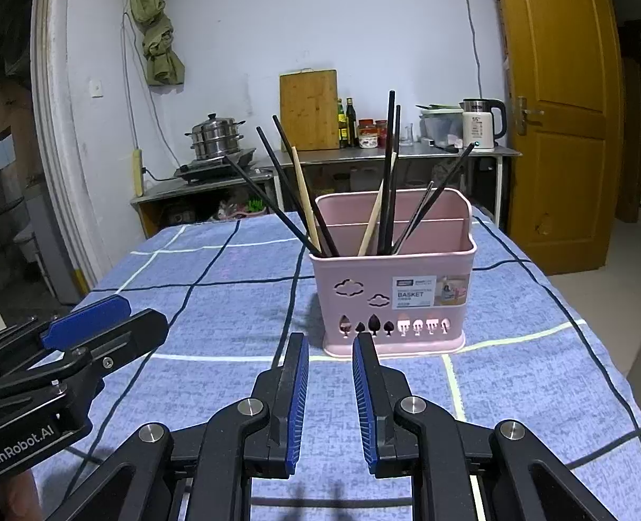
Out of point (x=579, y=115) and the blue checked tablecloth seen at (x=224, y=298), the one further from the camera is point (x=579, y=115).
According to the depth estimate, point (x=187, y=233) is 28 in from the camera.
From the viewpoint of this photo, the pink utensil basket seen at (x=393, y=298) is 11 in away.
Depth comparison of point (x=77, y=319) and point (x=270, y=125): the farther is point (x=270, y=125).
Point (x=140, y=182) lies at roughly 55 in from the camera.
